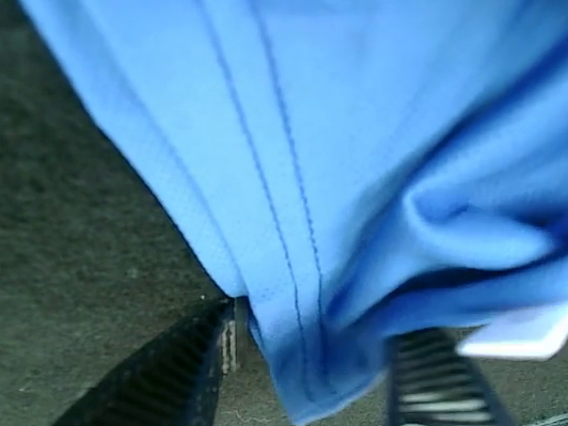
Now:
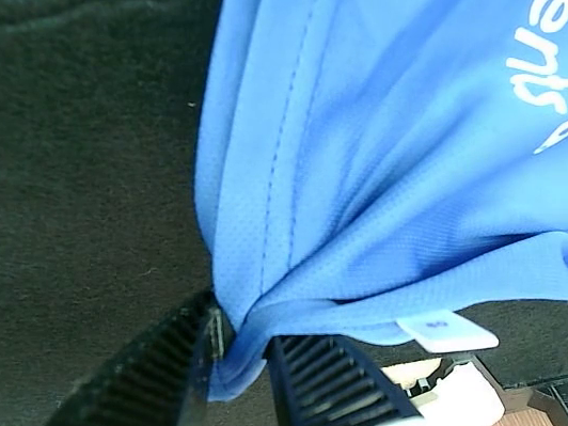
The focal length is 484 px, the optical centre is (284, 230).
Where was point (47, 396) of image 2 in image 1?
out of view
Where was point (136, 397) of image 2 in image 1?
on the gripper
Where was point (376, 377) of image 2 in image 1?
on the gripper
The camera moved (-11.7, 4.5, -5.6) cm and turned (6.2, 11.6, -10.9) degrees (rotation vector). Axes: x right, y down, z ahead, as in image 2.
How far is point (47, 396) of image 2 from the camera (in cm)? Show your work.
Match in image 1: out of view, so can't triangulate
Depth ≈ 21.7 cm
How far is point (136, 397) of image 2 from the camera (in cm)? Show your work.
Match in image 1: it moves with the camera, so can't triangulate
Depth ≈ 9.0 cm
